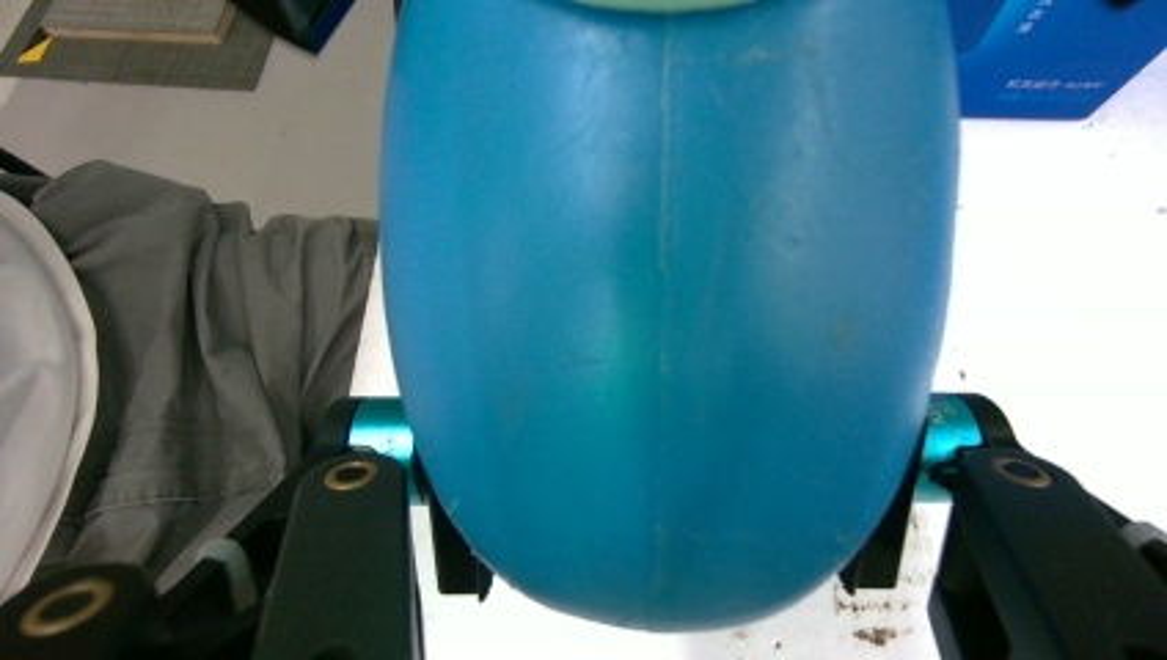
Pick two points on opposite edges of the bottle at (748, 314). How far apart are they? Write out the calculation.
Physical size: about 5.4 cm
Edges: (389, 314), (942, 314)
Size in pixels = 942 - 389 = 553 px
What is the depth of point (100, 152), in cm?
115.7
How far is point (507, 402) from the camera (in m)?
0.056
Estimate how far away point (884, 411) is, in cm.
5.7
